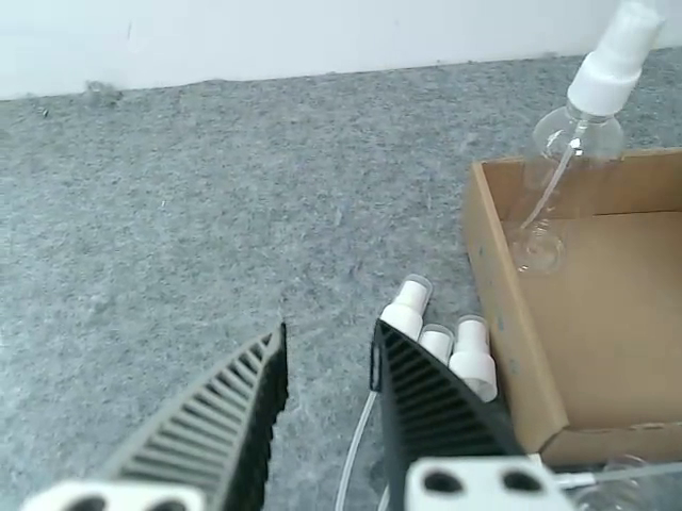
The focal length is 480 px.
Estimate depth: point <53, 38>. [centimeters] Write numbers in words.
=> Forty-eight centimetres.
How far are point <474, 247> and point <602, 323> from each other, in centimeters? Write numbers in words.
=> Nine centimetres.
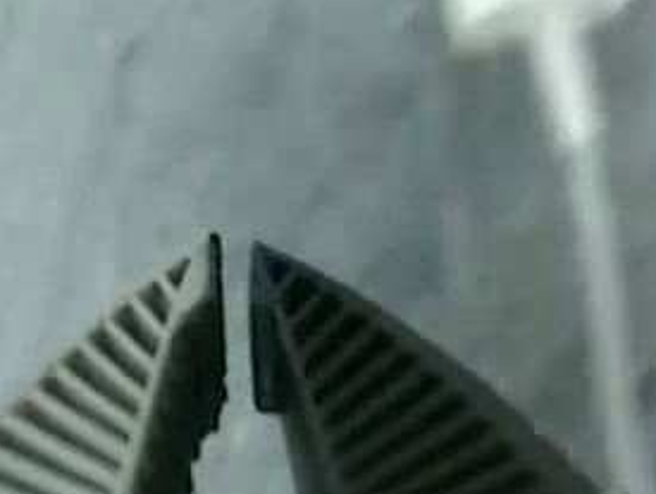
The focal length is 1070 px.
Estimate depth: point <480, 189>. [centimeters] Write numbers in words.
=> Fifteen centimetres.
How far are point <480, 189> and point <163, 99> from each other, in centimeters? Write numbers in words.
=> Five centimetres.
